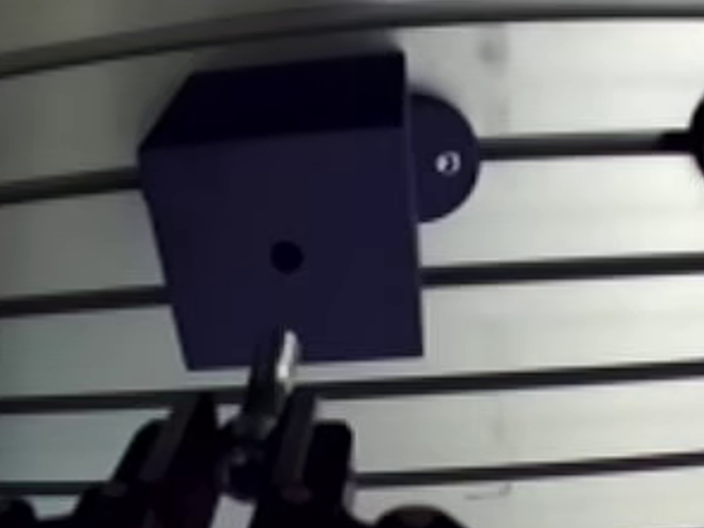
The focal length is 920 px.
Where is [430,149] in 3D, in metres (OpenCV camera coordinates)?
(0.026, -0.038, 0.305)

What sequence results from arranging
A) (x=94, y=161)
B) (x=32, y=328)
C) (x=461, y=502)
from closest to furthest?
(x=94, y=161) < (x=32, y=328) < (x=461, y=502)

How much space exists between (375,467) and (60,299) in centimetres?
15.1

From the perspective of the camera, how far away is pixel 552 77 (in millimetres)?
300

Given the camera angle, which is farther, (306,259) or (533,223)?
(533,223)

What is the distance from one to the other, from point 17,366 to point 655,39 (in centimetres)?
28.5

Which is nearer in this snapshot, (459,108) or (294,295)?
(294,295)

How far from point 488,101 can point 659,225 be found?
8.0 centimetres

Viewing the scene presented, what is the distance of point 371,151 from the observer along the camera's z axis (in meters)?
0.24

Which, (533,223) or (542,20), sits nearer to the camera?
(542,20)

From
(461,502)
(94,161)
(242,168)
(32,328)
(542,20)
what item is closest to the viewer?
(242,168)

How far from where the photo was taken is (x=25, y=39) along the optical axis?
303 mm

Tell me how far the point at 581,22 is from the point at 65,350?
239 millimetres

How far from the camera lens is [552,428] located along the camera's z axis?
1.222 feet

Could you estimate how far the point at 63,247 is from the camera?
34.4 cm

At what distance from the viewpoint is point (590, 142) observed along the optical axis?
317mm

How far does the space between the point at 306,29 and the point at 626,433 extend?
0.21 metres

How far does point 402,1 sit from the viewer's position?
0.952 feet

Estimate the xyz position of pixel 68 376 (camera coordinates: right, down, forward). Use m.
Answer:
(-0.121, 0.046, 0.374)

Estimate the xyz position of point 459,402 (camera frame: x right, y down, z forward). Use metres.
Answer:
(0.044, 0.056, 0.369)

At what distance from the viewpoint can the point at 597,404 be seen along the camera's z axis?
1.199ft

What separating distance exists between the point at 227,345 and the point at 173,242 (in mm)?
37

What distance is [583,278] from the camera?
1.109 ft
